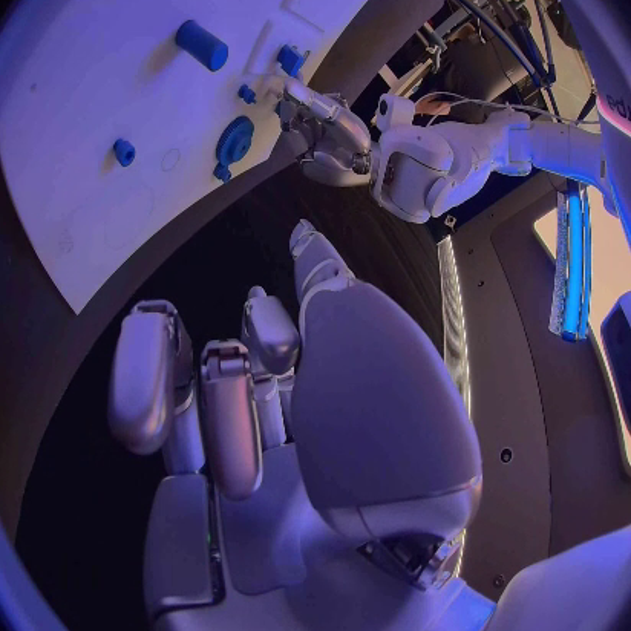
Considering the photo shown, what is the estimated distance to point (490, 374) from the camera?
1.153m

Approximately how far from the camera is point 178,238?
0.299 metres

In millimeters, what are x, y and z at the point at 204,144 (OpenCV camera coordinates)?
(-131, -162, 191)

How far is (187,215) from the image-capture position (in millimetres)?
286

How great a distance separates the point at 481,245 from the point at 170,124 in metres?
2.716

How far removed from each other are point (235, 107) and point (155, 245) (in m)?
0.195

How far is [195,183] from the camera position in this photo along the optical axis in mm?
228

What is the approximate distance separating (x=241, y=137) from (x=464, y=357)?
1.819 meters

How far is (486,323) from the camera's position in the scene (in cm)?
138.9

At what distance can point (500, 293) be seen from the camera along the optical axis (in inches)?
55.51

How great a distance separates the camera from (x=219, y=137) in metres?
0.206

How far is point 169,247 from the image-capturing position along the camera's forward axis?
0.286m

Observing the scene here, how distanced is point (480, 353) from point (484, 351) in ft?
0.131

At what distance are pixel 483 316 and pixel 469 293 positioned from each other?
29.9cm

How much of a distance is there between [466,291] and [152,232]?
2298 millimetres

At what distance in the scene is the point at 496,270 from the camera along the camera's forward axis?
60.80 inches

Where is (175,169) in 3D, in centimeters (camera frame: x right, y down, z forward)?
(-15.5, -13.0, 17.5)

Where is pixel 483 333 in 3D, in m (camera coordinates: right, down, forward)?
(1.401, 0.113, 1.373)
